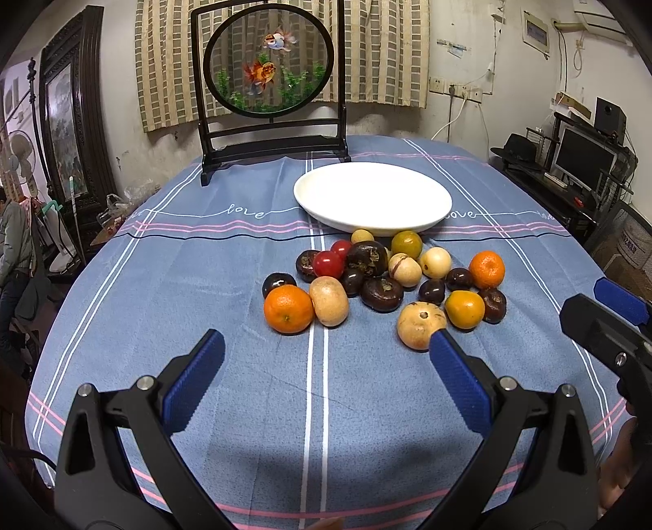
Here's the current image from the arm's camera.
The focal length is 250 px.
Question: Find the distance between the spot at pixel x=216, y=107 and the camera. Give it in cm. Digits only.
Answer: 94.9

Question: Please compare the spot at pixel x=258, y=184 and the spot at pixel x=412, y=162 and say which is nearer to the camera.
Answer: spot at pixel x=258, y=184

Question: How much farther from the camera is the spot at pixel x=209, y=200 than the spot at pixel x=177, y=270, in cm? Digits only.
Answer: 15.3

